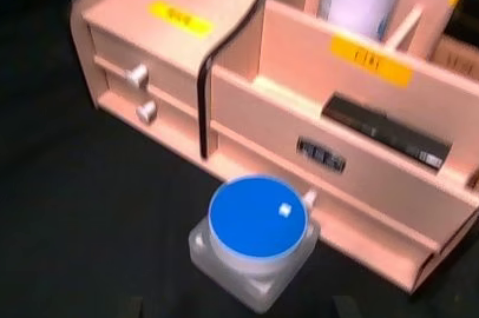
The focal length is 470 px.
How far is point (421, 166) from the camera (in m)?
0.27
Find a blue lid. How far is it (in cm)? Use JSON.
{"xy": [256, 213], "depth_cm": 25.4}
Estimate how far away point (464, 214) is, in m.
0.22
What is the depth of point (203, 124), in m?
0.30
